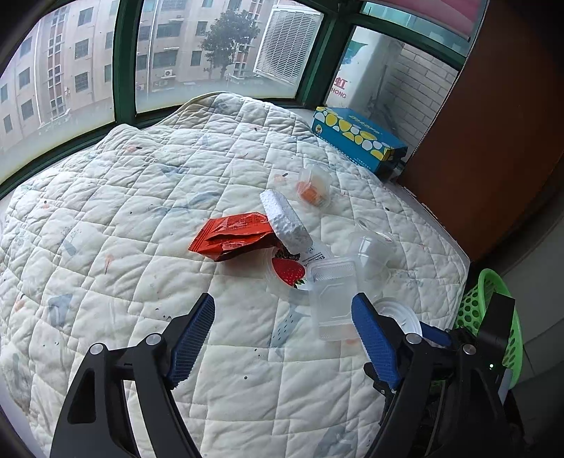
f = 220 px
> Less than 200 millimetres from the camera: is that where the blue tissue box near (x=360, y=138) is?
No
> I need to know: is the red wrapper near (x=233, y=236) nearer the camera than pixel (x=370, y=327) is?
No
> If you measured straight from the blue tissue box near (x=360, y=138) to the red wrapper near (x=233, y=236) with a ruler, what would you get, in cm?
Around 39 centimetres.
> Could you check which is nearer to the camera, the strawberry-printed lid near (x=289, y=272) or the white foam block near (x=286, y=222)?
The white foam block, I think.
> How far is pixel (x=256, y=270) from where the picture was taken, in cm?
It's about 25 centimetres away.
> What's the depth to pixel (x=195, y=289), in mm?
It's about 215 millimetres away.
